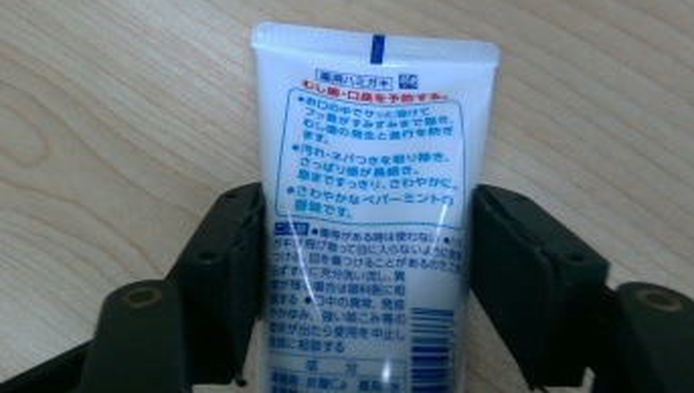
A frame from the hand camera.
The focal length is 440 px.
### Of the two, the point at <510, 238> and the point at <262, 9>, which one is farther back?
the point at <262, 9>

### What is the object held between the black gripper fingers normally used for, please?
Cleaning teeth

### I want the one farther from the camera, the point at <383, 254> or the point at <476, 39>.
the point at <476, 39>

### Find the real distance, not the image one, between the point at <262, 9> and the white toothpaste tube near <371, 197>.
67 millimetres

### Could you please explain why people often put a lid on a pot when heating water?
A lid traps heat and steam, so the water boils faster.

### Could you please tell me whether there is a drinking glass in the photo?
No, there is no drinking glass in the photo.

### The point at <170, 146> further away than the point at <413, 345>?
yep

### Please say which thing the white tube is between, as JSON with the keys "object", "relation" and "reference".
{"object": "white tube", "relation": "between", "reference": "black gripper fingers"}

